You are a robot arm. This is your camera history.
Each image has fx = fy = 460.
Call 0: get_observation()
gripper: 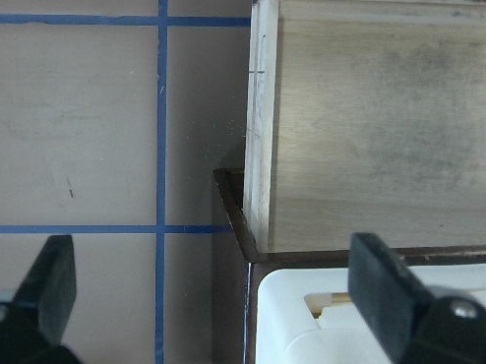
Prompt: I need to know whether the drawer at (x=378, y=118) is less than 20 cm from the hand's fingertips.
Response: No.

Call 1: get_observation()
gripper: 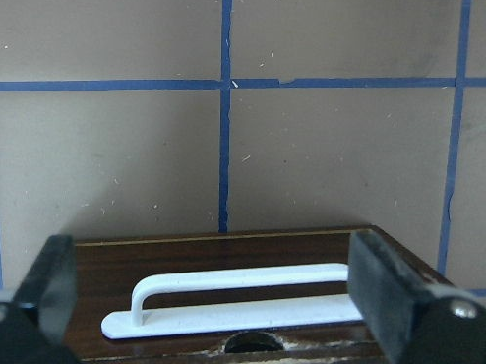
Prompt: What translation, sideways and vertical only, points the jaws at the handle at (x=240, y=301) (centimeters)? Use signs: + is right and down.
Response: (3.3, 14.2)

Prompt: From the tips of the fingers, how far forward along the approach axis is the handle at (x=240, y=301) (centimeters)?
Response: 18.4

